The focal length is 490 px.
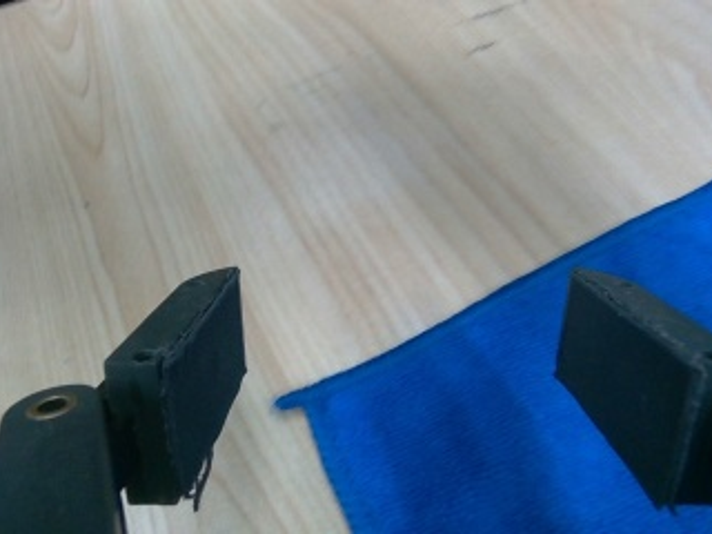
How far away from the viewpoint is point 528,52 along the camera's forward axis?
0.215 meters

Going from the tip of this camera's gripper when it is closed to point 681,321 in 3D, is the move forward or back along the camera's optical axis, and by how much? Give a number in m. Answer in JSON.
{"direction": "back", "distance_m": 0.037}

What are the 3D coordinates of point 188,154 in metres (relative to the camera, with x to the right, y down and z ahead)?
(-0.069, -0.046, 0.200)

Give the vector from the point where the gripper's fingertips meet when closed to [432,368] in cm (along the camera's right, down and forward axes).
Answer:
(1.3, 2.4, 3.5)

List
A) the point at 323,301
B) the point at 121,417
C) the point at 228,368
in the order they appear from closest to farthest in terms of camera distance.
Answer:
the point at 121,417 < the point at 228,368 < the point at 323,301

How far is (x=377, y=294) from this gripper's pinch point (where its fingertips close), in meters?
0.049

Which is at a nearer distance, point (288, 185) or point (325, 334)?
point (325, 334)

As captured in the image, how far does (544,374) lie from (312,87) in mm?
152

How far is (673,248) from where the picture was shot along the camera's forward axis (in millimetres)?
159

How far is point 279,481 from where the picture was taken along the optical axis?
135 mm

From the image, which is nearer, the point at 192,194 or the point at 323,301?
the point at 323,301

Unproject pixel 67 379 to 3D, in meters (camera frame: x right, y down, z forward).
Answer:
(-0.092, 0.036, 0.155)

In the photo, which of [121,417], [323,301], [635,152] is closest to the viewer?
[121,417]

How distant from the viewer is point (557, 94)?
0.659ft

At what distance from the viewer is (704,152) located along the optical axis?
0.179 metres

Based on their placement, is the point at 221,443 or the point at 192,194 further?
the point at 192,194

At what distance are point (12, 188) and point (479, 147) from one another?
0.625 feet

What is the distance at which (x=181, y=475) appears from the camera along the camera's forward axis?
6.8 cm

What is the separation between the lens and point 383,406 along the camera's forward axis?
0.468 ft

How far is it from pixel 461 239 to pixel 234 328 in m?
0.098

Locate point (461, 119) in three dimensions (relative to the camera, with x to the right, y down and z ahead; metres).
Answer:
(0.044, -0.061, 0.198)

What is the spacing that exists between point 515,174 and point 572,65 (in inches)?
2.72

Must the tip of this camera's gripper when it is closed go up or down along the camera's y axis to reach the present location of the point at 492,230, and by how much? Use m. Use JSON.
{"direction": "up", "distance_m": 0.019}

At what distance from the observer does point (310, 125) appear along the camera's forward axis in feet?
0.665

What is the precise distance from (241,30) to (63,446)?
0.761ft

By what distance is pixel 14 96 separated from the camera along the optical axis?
0.749ft
